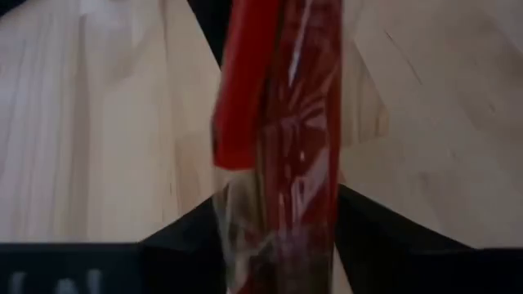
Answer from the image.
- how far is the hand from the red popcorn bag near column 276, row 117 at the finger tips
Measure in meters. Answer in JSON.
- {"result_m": 0.04}
